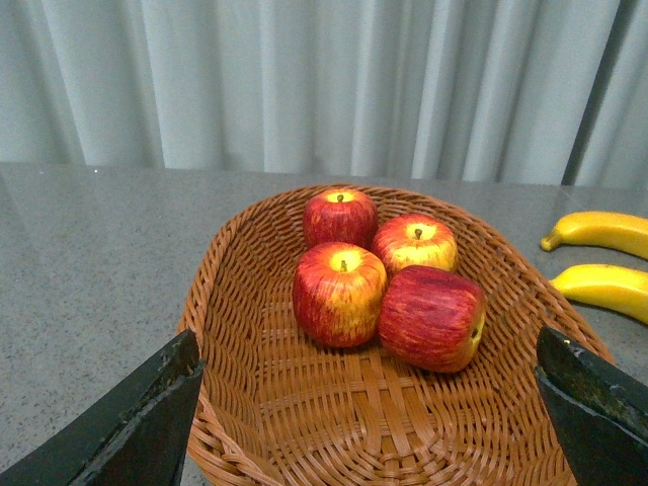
<question>From the fingertips, how far forward (along the gripper axis) is the apple at x=432, y=313?
(A) 1.1 inches
(B) 4.4 inches
(C) 2.2 inches</question>
<answer>(B)</answer>
<question>left or right of the jaws: the apple at x=432, y=313
(A) left
(B) right</question>
<answer>(B)</answer>
<question>Which way, and how far, should the hand shift sideways to be centered on the long yellow banana at x=613, y=288?
(A) right 9.6 inches
(B) left 9.6 inches</question>
<answer>(A)</answer>
<question>How far forward, along the gripper's axis, is the long yellow banana at x=613, y=288 from the tips of the jaws?
(A) 8.1 inches
(B) 4.7 inches</question>
<answer>(A)</answer>
